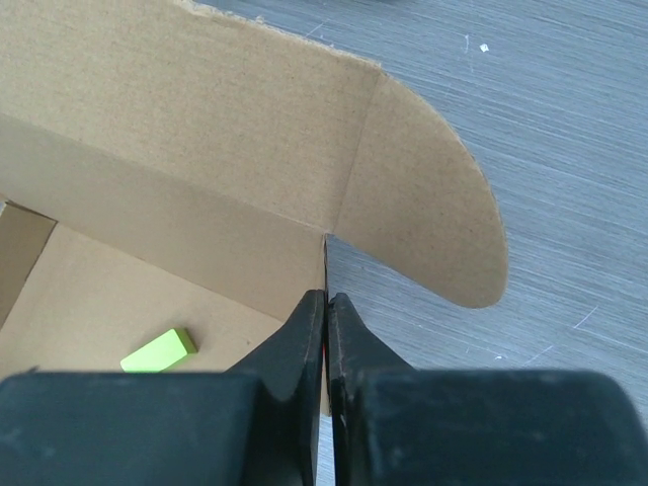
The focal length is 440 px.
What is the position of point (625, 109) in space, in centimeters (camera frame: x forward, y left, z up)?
(38.9, -27.3, 12.1)

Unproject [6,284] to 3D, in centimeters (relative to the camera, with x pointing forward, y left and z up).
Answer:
(36.8, 26.6, -3.4)

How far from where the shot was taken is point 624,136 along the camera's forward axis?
0.39 meters

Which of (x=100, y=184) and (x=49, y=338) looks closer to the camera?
(x=100, y=184)

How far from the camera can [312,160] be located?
0.376 ft

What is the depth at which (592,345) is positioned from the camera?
354mm

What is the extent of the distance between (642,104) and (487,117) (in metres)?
0.14

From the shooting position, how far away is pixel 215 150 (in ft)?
0.41

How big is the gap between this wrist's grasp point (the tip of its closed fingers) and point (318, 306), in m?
0.02

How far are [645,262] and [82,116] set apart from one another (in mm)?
420

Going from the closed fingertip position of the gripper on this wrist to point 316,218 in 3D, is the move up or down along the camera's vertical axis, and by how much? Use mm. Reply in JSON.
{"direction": "up", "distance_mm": 27}

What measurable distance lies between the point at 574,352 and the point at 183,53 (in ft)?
1.21

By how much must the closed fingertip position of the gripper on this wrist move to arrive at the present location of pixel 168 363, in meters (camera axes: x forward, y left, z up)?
(0.197, 0.123, -0.076)

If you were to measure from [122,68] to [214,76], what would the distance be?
0.093 ft

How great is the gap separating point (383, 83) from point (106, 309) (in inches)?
14.10

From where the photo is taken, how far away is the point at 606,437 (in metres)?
0.03

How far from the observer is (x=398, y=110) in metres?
0.10

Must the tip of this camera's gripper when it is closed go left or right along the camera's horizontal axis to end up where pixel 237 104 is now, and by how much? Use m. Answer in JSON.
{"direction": "left", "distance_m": 0.022}

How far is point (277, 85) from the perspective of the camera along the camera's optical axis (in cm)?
10.8

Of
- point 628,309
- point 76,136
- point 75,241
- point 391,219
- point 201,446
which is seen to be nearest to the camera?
point 201,446

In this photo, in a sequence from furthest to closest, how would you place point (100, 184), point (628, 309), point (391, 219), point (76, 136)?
point (628, 309)
point (100, 184)
point (76, 136)
point (391, 219)

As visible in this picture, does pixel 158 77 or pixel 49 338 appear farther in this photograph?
pixel 49 338

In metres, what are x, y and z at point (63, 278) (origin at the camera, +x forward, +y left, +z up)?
(0.386, 0.229, -0.032)

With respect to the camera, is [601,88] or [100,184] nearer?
[100,184]

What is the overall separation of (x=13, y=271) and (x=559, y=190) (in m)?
0.47

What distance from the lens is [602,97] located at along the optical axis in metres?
0.39

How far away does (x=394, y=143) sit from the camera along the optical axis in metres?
0.10
